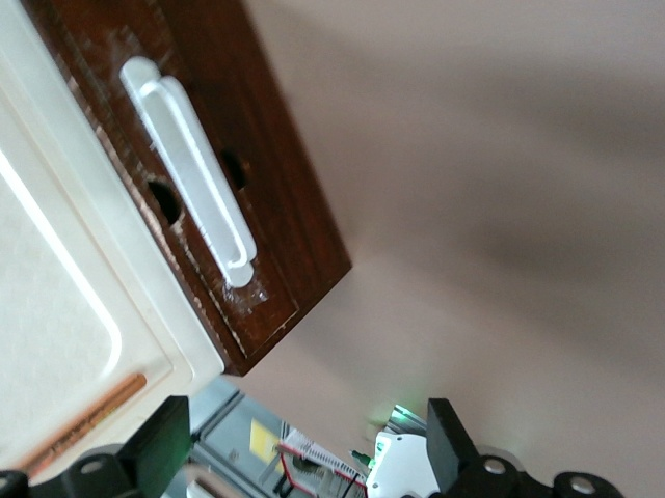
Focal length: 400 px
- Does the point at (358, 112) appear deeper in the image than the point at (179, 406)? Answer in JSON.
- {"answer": true}
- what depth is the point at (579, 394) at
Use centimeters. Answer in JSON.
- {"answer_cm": 44.1}
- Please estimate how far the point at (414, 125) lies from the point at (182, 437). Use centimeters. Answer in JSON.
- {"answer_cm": 33.4}
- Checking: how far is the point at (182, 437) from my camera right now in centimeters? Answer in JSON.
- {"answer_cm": 14.0}
